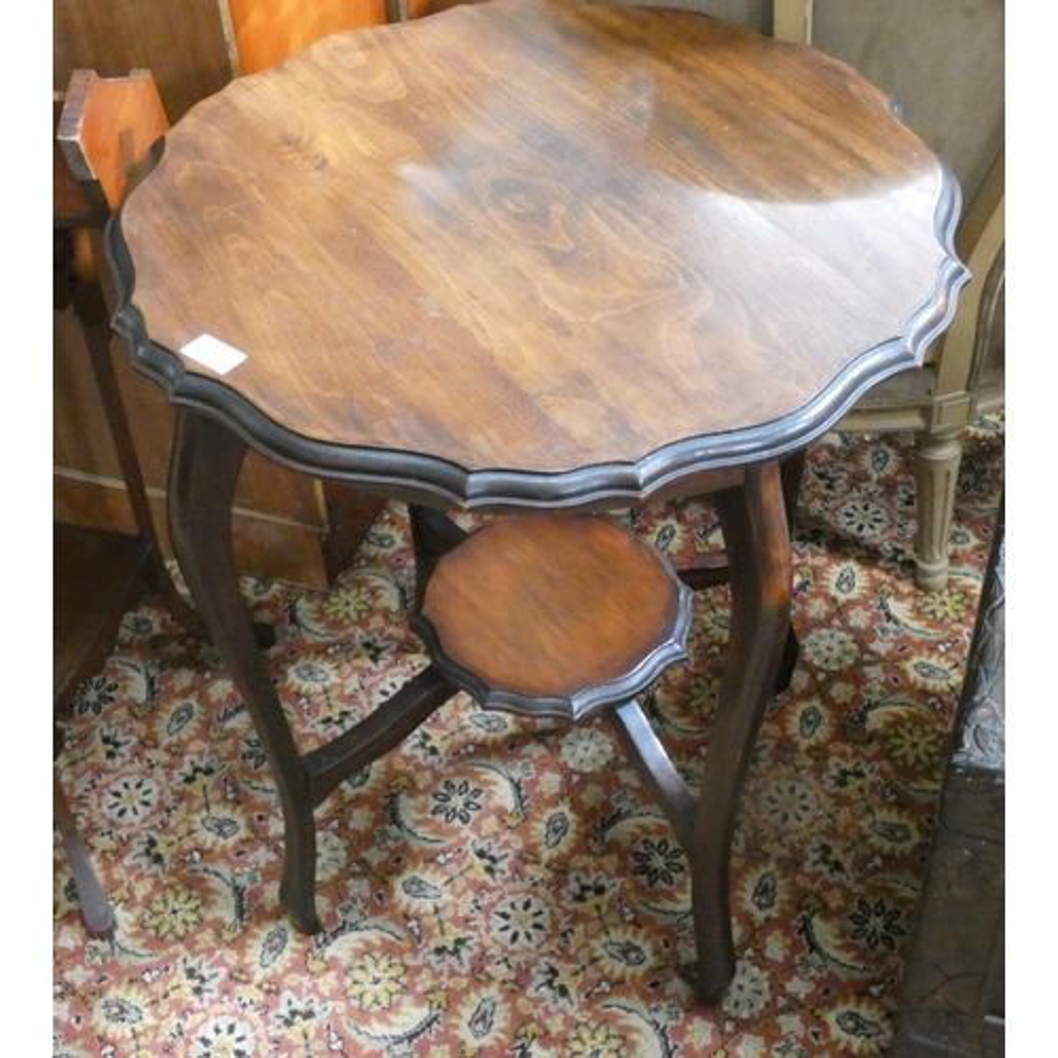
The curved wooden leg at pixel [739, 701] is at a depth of 1.9 m.
